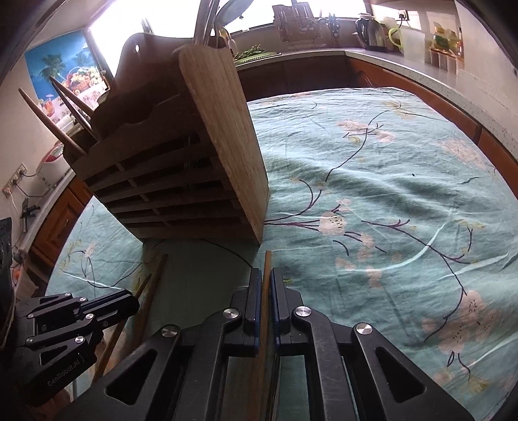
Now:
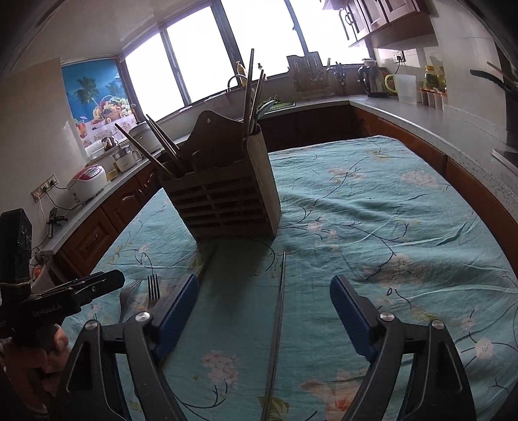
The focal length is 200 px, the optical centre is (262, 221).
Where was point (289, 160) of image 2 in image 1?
[277, 108]
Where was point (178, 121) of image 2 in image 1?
hidden
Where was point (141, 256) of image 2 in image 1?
[86, 262]
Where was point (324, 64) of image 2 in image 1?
[316, 15]
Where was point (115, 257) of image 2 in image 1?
[66, 261]
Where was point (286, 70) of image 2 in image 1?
[271, 20]
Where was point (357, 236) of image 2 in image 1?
[408, 251]
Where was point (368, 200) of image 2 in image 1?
[411, 177]
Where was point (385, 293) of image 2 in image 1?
[445, 363]
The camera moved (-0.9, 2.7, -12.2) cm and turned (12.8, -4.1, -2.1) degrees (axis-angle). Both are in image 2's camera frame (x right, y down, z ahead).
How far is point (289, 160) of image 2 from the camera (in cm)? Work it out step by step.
In image 1: (277, 108)
Lens distortion: too large to triangulate
Estimated depth ≈ 44.3 cm
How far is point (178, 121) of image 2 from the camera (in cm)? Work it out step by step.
In image 1: hidden, so can't triangulate
Estimated depth ≈ 158.9 cm
